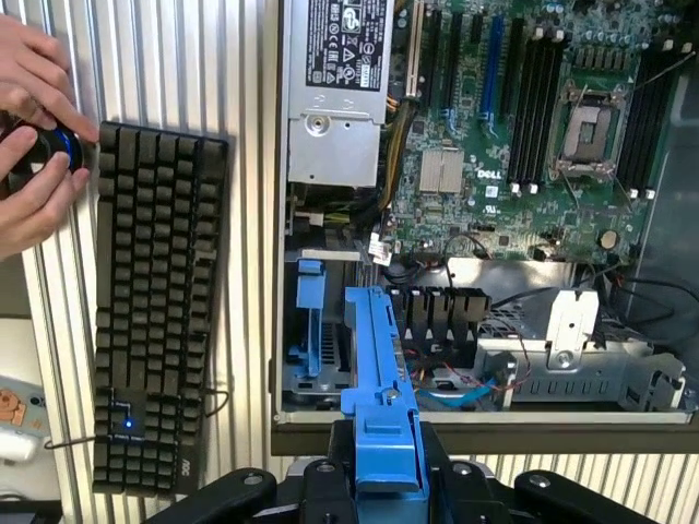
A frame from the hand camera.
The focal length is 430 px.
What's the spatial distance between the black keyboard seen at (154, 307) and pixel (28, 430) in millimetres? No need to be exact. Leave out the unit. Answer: 395
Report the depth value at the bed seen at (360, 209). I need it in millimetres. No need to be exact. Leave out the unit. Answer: Not in frame
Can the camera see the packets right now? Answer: No
